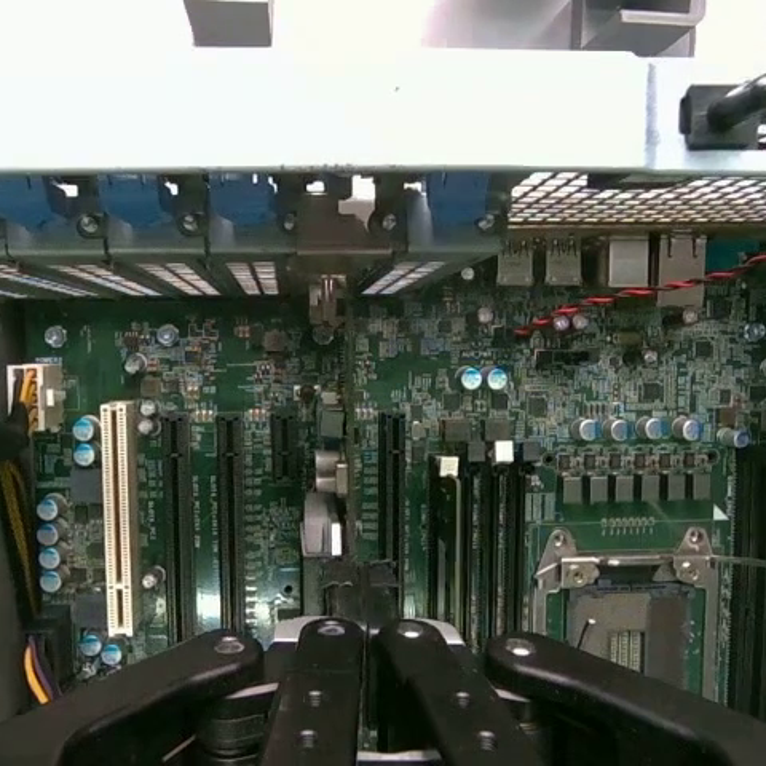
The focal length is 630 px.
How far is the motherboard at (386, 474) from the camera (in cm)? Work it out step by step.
True size ~ 27.7 cm
Edge pixels: (35, 464), (741, 485)
Apparent size = sqrt((741 - 35)**2 + (485 - 464)**2) = 706 px
Distance = focal length * true size / apparent size = 630 * 27.7 / 706 = 24.7 cm
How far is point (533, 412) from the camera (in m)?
0.243
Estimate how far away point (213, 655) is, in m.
0.098
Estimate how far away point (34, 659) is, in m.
0.213
